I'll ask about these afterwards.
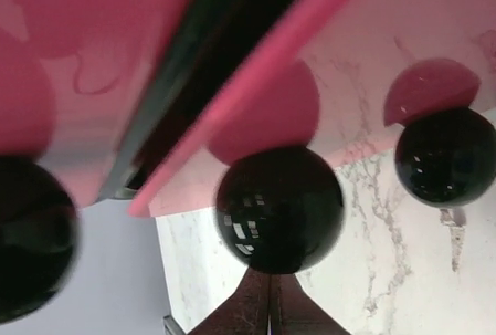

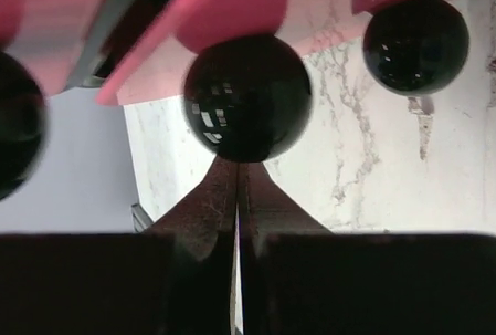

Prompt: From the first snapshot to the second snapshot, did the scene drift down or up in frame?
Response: up

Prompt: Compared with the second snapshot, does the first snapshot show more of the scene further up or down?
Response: up

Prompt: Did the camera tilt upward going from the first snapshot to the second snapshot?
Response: no

